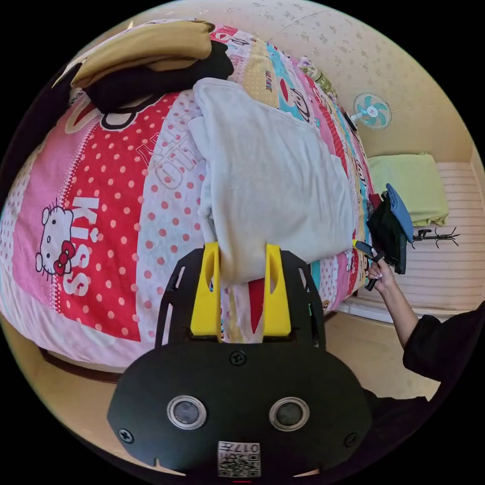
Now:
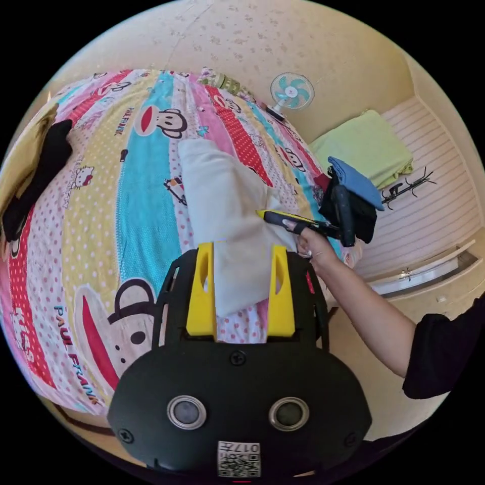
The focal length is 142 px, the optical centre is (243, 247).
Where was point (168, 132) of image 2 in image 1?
[301, 113]
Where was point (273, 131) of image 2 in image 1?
[350, 140]
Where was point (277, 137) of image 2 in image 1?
[352, 147]
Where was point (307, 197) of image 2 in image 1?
[363, 208]
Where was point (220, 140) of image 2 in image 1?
[326, 136]
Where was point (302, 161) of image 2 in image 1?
[364, 176]
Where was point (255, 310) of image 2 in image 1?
[336, 271]
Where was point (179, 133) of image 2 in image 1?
[307, 117]
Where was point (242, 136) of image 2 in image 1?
[337, 139]
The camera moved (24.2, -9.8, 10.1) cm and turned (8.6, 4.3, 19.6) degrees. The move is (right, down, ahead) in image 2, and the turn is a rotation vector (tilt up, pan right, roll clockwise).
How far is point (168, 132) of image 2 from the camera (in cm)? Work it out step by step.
Same point in image 1: (301, 113)
Lens distortion: too large to triangulate
Depth by eye ≈ 31.0 cm
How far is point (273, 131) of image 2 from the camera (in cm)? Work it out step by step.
Same point in image 1: (350, 140)
Lens distortion: too large to triangulate
Depth by eye ≈ 78.1 cm
